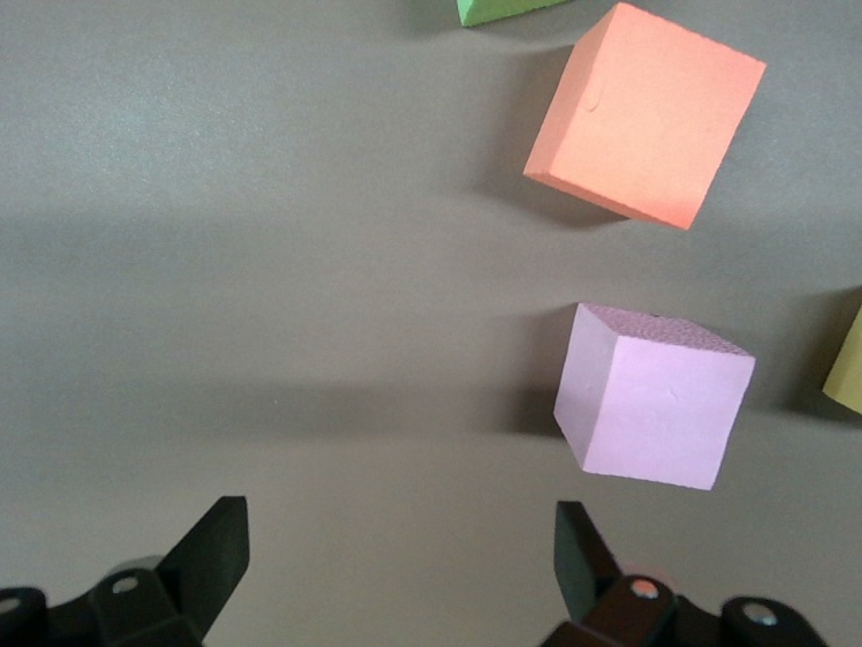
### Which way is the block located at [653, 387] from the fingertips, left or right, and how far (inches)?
Right by 4.0 inches

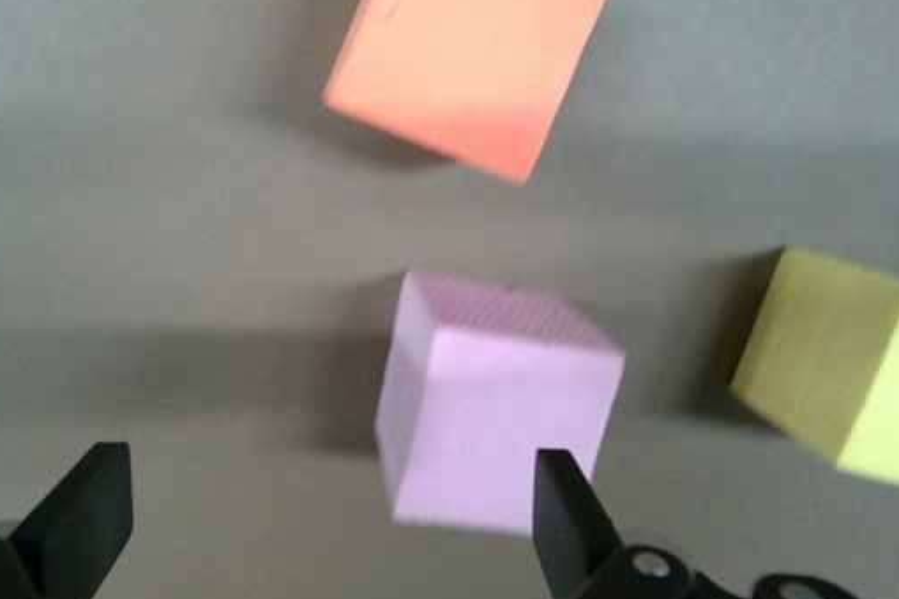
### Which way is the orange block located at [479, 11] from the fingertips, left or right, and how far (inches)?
Right by 1.5 inches

